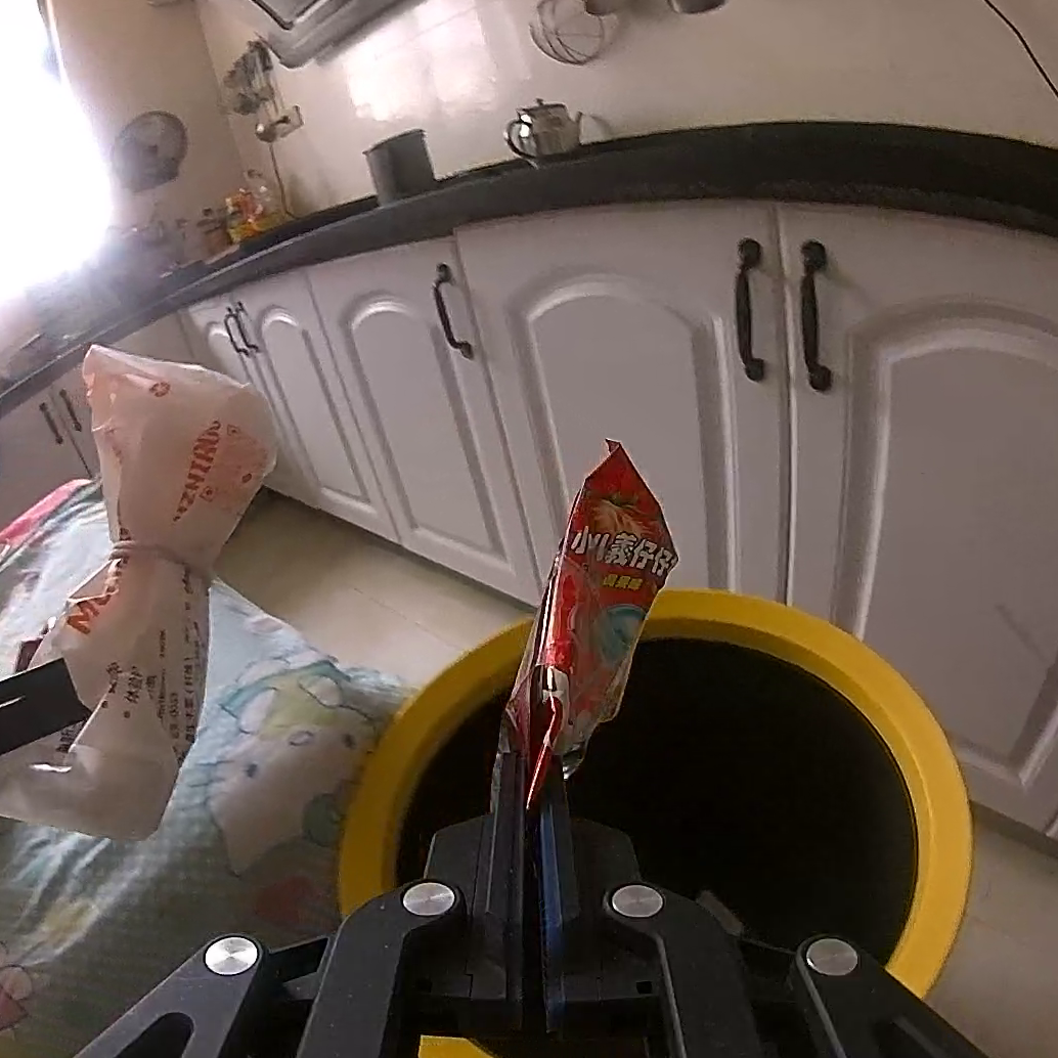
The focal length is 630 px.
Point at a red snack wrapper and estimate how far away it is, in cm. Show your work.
Position in the image: (616, 556)
Edges: (539, 612), (635, 644)
Span in pixels = √((635 − 539)² + (644 − 612)²) = 101 px
Actual span ≈ 2.2 cm
Distance = focal length × actual span ÷ span in pixels = 630 × 2.2 ÷ 101 = 13.7 cm
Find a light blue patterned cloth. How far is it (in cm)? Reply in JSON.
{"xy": [99, 916], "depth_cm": 19.5}
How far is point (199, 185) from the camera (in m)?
1.608
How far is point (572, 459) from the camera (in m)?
0.751
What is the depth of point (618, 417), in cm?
65.7
